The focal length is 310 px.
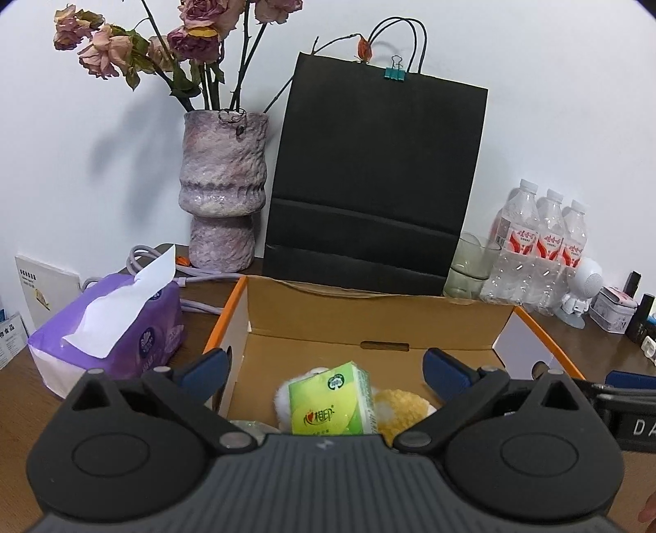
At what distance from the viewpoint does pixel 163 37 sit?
0.281 m

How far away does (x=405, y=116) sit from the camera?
33.5 cm

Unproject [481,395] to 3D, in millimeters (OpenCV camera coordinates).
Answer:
(45, 35, 76)

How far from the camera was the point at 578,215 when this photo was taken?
410 millimetres

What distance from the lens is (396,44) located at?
0.372 metres

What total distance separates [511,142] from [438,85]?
200 mm

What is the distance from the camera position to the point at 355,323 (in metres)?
0.327

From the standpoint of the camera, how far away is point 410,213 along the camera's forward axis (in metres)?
0.375

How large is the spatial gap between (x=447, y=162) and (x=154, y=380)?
37.4 centimetres

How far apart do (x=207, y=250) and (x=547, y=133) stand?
60.4 centimetres

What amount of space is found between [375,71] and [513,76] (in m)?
0.266

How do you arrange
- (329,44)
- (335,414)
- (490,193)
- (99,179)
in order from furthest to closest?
(99,179), (490,193), (329,44), (335,414)

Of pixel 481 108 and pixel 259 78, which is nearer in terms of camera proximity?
pixel 481 108

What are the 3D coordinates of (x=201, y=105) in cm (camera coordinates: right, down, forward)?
(-19.0, -25.8, 38.7)

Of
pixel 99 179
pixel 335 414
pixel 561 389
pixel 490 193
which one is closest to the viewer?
pixel 561 389

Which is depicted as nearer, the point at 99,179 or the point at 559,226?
the point at 559,226

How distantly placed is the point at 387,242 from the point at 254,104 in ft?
1.007

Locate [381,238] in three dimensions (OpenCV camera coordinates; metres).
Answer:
(0.071, -0.048, 0.393)

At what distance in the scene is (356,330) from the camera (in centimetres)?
33.1

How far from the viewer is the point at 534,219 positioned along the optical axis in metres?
0.418

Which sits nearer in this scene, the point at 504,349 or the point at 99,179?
the point at 504,349

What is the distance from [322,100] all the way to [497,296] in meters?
0.423

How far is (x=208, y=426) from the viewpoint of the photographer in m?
0.063
